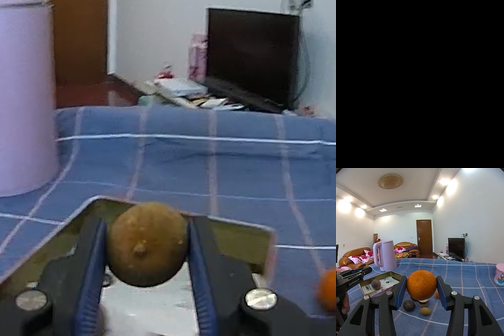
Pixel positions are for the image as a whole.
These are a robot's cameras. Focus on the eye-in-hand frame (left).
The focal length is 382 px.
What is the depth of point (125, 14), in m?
4.072
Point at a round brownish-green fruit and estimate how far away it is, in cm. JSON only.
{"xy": [148, 257], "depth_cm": 10.5}
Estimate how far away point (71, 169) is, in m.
0.469
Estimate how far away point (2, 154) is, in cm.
38.3
